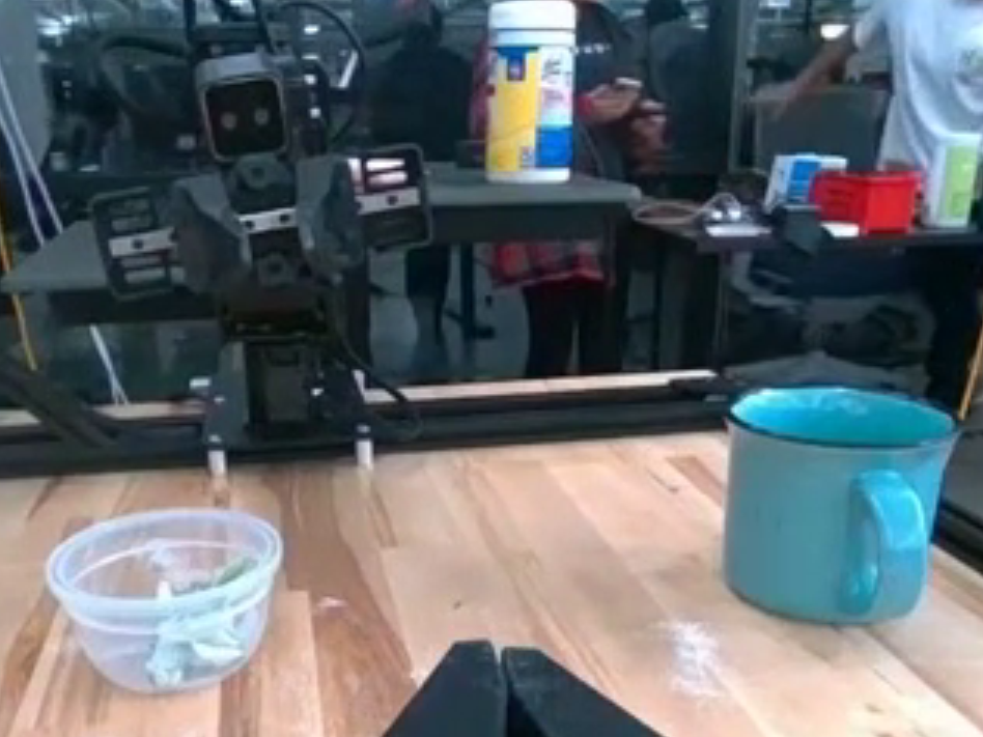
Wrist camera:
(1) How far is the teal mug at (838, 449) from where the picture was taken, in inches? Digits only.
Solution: 18.1
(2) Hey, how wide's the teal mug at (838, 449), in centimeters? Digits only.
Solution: 9.5
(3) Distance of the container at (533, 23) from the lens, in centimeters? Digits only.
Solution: 126.4
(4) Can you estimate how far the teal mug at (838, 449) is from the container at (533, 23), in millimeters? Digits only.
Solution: 996
